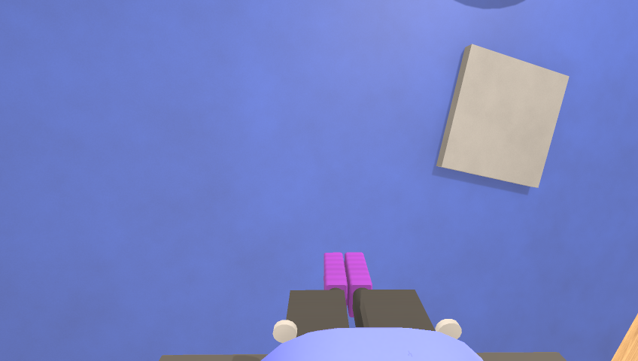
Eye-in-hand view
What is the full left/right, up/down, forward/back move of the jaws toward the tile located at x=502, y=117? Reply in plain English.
5.9 inches right, 1.9 inches up and 5.7 inches forward from the fingertips.

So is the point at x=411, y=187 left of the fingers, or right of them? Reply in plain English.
I'm going with right.

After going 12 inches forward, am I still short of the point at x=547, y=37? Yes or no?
no

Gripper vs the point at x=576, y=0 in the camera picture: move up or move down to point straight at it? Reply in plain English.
Move up in the image.

